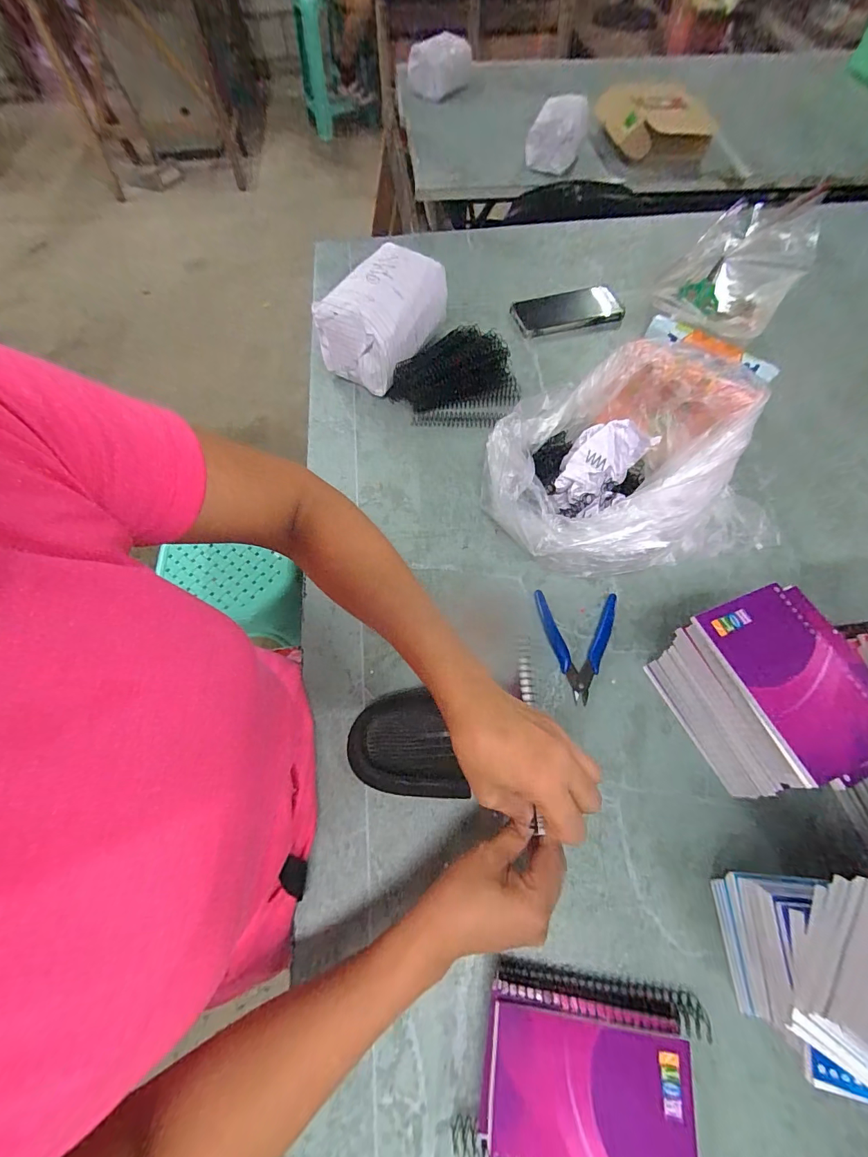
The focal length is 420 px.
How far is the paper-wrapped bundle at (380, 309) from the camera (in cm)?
59.4
